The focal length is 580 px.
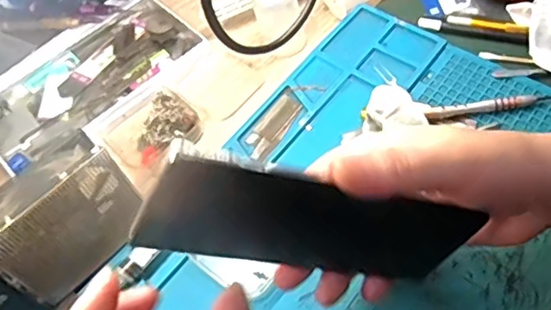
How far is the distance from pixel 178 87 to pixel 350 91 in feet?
0.453

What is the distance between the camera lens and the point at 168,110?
1.505 feet

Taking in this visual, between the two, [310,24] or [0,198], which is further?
[310,24]

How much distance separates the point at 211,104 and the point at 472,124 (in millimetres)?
203

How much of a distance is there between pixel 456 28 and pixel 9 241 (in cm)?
34.4

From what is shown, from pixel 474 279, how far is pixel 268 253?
13.2 centimetres

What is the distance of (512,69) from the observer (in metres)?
0.422

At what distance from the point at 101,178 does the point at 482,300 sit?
24.0 centimetres

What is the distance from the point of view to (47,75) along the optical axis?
20.33 inches

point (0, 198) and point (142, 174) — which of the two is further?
point (142, 174)

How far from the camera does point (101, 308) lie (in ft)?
0.751

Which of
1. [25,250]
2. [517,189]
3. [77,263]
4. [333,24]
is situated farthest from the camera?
[333,24]

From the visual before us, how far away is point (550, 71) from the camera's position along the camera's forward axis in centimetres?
41.4

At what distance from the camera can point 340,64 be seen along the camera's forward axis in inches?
18.01

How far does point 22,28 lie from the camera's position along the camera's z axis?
0.547m

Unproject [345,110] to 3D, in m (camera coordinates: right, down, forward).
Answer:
(0.054, -0.034, 0.437)

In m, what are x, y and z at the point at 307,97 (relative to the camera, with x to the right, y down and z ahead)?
(0.026, -0.045, 0.447)

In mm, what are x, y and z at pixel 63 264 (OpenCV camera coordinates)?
(-124, 64, 382)

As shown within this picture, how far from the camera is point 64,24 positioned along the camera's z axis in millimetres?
522

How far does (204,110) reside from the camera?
0.464m

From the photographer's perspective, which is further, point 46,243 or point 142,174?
point 142,174

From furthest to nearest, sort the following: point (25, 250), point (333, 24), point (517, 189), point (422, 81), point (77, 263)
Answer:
point (333, 24), point (422, 81), point (77, 263), point (25, 250), point (517, 189)

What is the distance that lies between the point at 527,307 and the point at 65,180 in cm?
27.6
